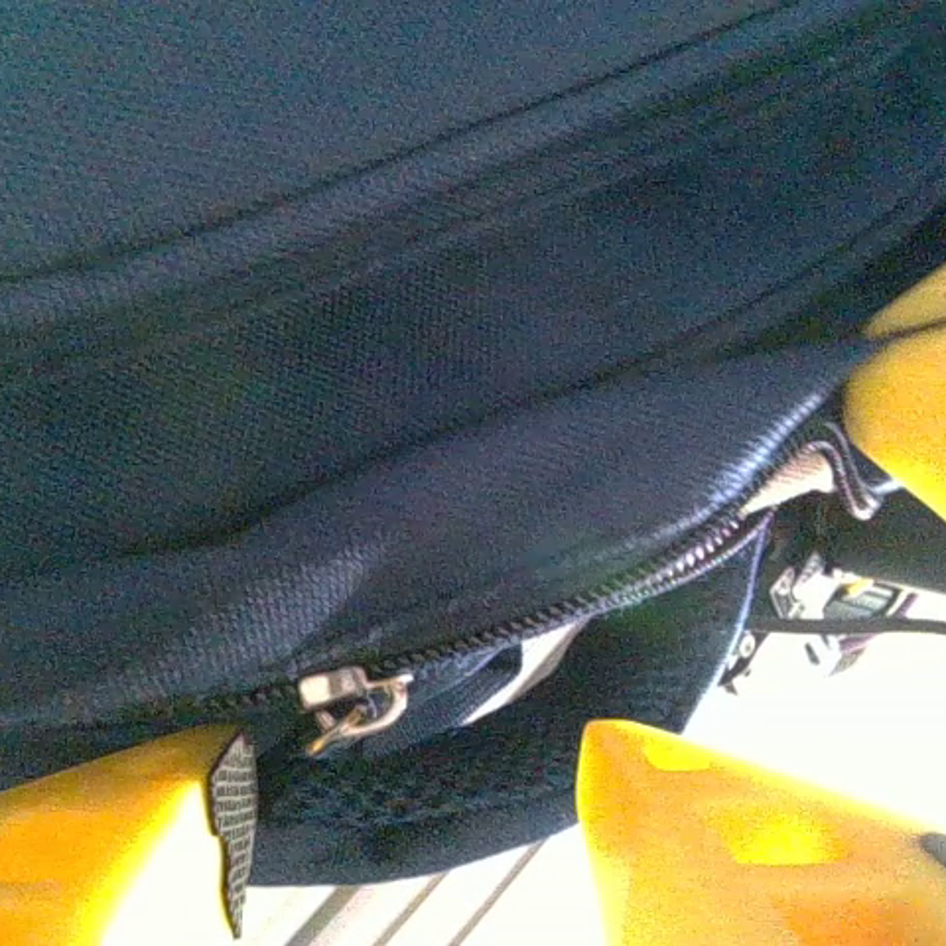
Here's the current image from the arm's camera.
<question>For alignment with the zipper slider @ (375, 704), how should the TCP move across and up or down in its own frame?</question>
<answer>Left: 0.2 in, then up: 0.4 in</answer>
